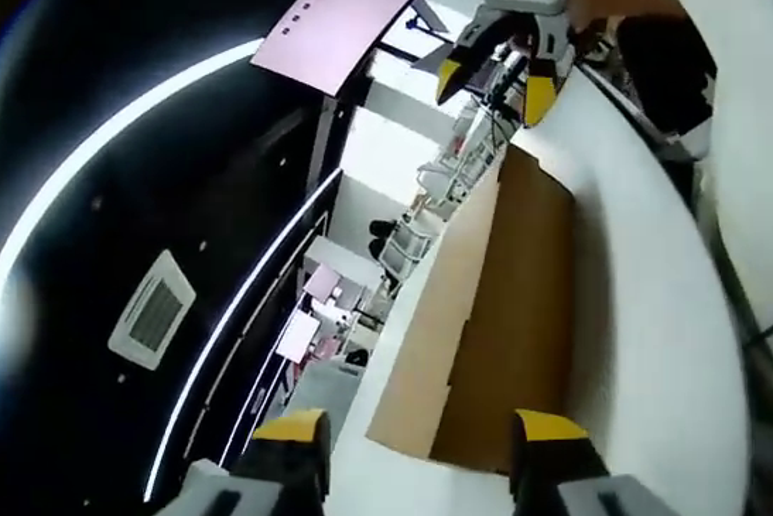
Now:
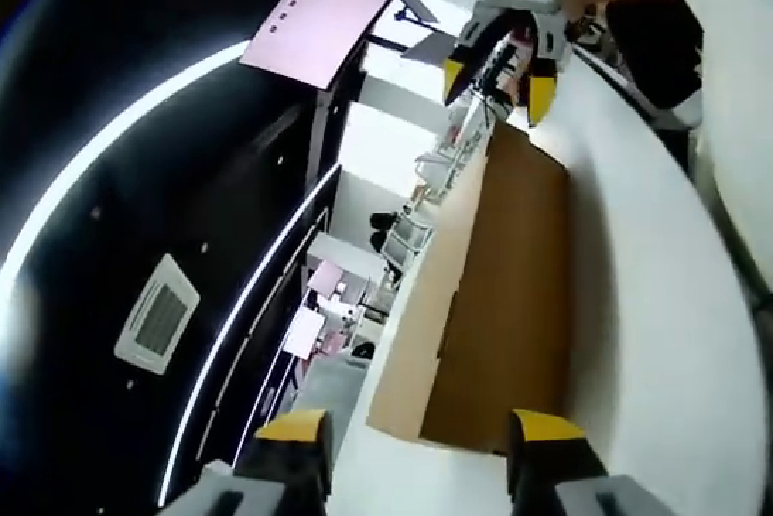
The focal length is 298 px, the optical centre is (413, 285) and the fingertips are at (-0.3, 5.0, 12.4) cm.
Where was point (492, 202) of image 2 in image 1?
[504, 226]
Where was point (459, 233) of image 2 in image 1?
[472, 252]
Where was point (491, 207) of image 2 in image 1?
[502, 229]
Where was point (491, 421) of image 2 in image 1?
[494, 439]
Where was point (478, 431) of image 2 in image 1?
[481, 450]
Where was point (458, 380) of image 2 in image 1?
[463, 398]
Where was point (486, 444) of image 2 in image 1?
[489, 464]
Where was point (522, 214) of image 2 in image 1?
[530, 240]
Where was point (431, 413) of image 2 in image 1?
[440, 432]
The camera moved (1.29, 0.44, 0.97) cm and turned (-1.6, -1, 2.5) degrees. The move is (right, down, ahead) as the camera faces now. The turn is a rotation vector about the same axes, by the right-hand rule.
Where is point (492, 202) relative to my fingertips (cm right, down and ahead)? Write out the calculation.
Same point in image 1: (504, 226)
Lens distortion: small
Corrected for the turn = (504, 226) rotated by (1.6, 1, -2.5) degrees = (507, 213)
Parallax in x = 507 - 492 = 15 px
Pixels from centre = 507 - 413 = 94 px
Depth = (focal length * move right - pixels from centre * move ahead) / parallax = (298 * 1.29 - 94 * 0.97) / 15 = (384.42 - 91.18) / 15 = 293.24 / 15 = 19.5 cm
Right of the camera: about 5.4 cm
Down from the camera: about -5.7 cm
Offset = (right, down, depth) - fingertips = (5.4, -5.7, 19.5) - (-0.3, 5.0, 12.4) = (5.7, -10.7, 7.1) cm
Would closing now pinch that exact spot? no
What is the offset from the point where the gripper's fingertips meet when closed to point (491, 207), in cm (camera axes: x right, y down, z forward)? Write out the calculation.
Same point in image 1: (502, 229)
Lens distortion: small
Corrected for the turn = (502, 229) rotated by (1.6, 1, -2.5) degrees = (505, 216)
Parallax in x = 505 - 491 = 14 px
Pixels from centre = 505 - 413 = 92 px
Depth = (focal length * move right - pixels from centre * move ahead) / parallax = (298 * 1.29 - 92 * 0.97) / 14 = (384.42 - 89.24) / 14 = 295.18 / 14 = 21.1 cm
Right of the camera: about 5.8 cm
Down from the camera: about -5.8 cm
Offset = (right, down, depth) - fingertips = (5.8, -5.8, 21.1) - (-0.3, 5.0, 12.4) = (6.1, -10.8, 8.7) cm
Would closing now pinch that exact spot? no
